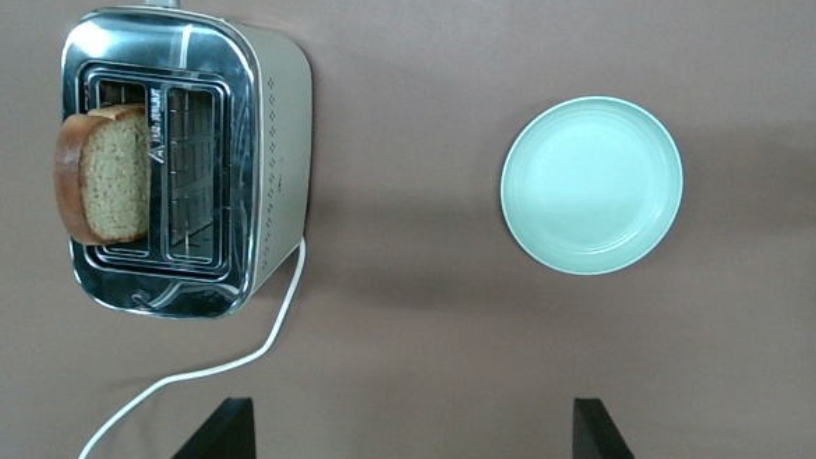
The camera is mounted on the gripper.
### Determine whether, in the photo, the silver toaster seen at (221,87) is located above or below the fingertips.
In the photo, the silver toaster seen at (221,87) is above the fingertips.

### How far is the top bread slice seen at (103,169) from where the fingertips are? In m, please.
Estimated at 0.353 m.

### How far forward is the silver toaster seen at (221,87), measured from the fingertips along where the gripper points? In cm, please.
I'd say 25.7 cm.

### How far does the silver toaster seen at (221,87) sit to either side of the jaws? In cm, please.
About 16.5 cm left, I think.

